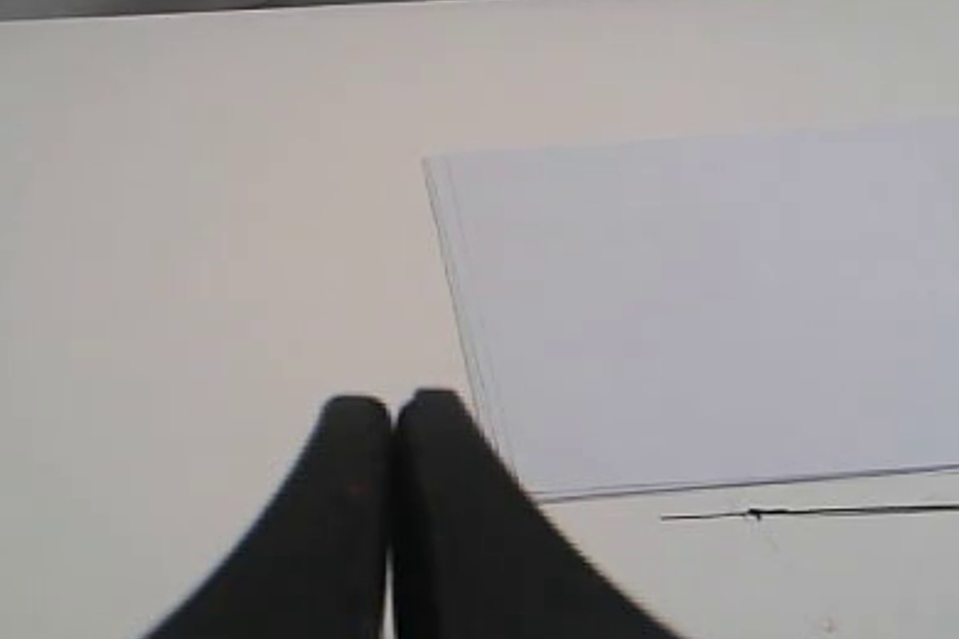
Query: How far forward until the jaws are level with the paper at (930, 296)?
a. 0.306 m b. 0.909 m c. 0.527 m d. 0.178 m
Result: a. 0.306 m
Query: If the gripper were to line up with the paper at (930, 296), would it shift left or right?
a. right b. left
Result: a. right
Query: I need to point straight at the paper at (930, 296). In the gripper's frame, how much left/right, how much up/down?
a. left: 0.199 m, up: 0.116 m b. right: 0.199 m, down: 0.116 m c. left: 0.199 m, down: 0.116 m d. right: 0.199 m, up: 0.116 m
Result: b. right: 0.199 m, down: 0.116 m
